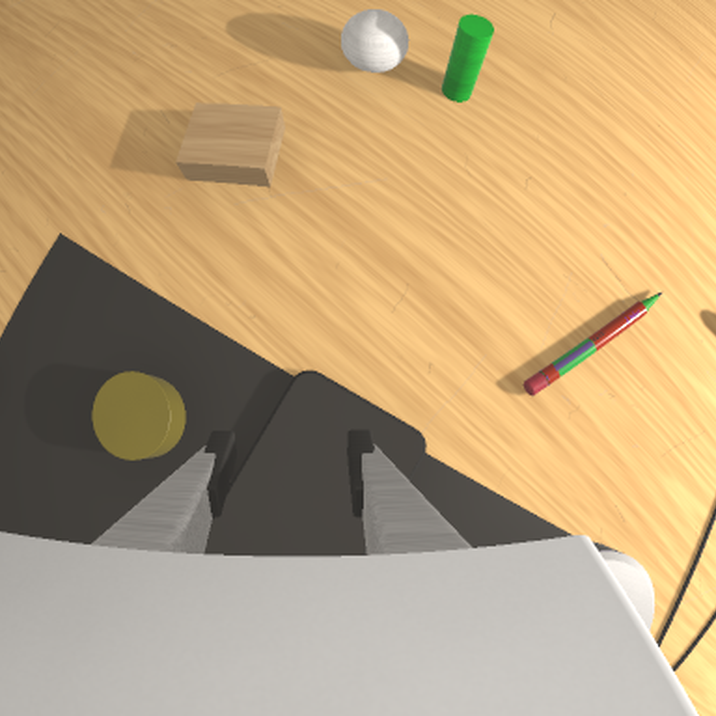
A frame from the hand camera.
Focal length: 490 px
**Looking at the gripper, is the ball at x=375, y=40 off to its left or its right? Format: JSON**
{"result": "right"}

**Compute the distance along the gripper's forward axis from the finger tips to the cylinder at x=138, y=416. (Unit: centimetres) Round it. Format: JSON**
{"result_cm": 9}

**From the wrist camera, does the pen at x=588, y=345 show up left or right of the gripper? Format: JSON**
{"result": "right"}

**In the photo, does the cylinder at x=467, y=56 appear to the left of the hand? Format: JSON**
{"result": false}

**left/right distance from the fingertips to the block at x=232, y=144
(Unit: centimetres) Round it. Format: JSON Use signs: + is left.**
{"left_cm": 4}

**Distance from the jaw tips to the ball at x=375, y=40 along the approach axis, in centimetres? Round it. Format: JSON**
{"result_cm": 17}

